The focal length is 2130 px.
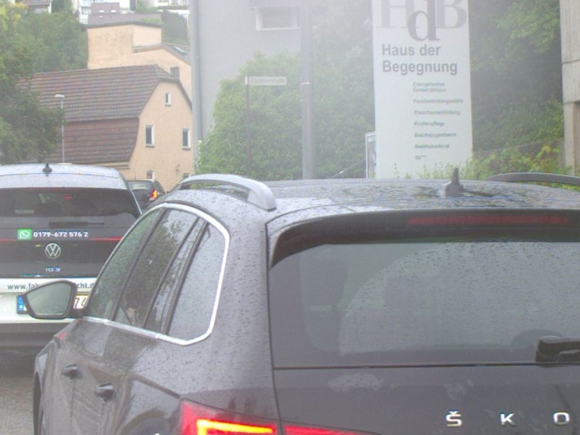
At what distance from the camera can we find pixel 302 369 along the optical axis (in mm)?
4571

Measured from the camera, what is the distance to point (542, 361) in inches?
178

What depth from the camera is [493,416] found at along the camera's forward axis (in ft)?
14.9

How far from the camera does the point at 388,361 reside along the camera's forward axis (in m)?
4.50

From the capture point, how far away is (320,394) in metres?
4.46

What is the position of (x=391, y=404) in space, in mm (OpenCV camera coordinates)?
(221, 405, 4660)

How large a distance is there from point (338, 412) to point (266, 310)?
0.87 feet

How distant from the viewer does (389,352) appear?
14.5 feet

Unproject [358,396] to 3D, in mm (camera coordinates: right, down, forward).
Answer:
(147, 380, 4589)

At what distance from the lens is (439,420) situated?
4469 millimetres

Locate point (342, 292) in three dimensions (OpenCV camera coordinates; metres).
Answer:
(0.11, 0.16, 4.60)

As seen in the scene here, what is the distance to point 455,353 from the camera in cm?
450

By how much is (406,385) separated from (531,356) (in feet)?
0.98

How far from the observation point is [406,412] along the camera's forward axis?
177 inches

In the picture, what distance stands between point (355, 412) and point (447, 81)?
23714 millimetres

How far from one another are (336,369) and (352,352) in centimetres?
9

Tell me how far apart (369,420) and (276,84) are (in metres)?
32.4
